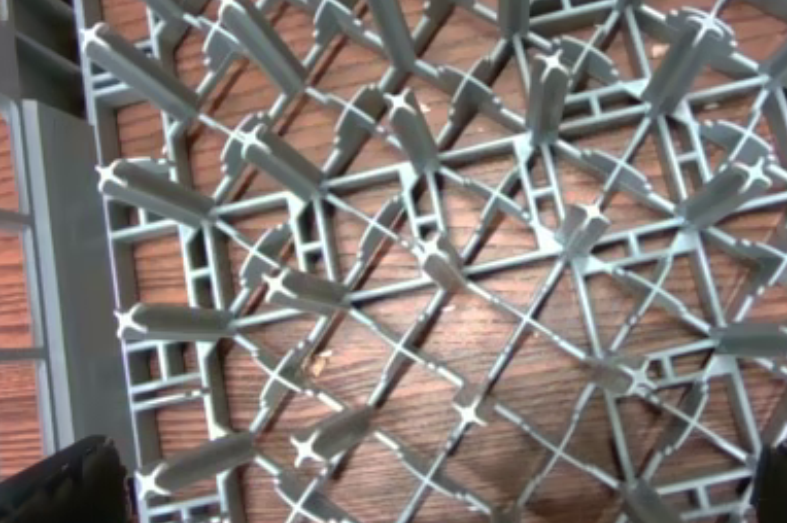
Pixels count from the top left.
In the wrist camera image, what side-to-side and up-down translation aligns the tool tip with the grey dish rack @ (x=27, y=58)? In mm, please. 180mm to the left, 19mm up
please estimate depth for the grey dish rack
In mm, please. Around 288mm
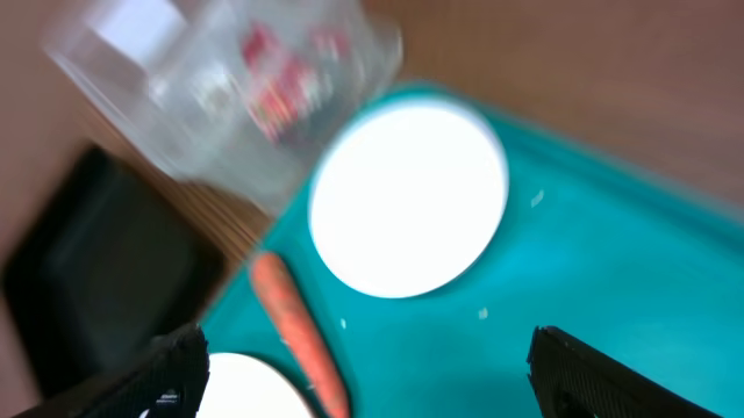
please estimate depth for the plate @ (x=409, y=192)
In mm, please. Around 265mm
